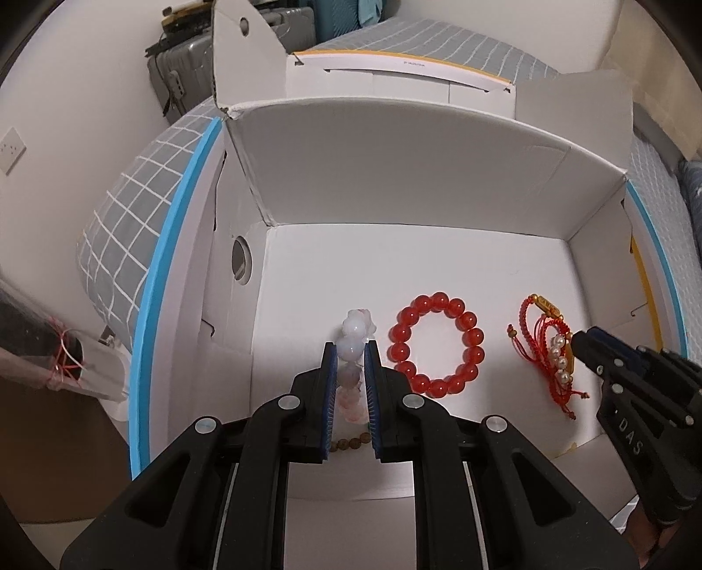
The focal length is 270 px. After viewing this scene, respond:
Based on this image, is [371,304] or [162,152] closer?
[371,304]

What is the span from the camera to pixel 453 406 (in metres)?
0.172

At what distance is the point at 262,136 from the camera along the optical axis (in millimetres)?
141

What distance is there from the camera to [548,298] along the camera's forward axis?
0.678ft

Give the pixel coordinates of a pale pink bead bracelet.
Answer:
(353, 342)

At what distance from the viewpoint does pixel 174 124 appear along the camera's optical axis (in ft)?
1.026

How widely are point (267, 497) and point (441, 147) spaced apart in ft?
0.621

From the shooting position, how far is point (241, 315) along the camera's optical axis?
17.2 cm

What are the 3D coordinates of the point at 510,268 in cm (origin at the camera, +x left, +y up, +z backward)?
(-14.9, 1.9, -21.8)

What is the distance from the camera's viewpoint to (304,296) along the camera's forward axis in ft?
0.672

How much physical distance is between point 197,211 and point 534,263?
0.277 meters

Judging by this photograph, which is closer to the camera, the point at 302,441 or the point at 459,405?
the point at 302,441

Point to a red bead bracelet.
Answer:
(439, 347)

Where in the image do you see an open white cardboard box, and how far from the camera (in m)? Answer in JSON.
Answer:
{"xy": [395, 176], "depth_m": 0.178}

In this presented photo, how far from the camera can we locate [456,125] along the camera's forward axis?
13.3cm

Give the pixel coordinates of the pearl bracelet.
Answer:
(557, 358)

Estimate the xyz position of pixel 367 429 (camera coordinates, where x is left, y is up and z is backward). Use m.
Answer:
(-0.013, -0.096, -0.167)

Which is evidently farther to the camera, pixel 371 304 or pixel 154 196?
pixel 154 196

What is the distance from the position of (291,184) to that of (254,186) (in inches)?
1.11

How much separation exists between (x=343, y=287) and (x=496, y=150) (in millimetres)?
153

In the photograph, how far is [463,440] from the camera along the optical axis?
62mm

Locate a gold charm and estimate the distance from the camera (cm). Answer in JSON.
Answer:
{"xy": [547, 306], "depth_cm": 19.6}
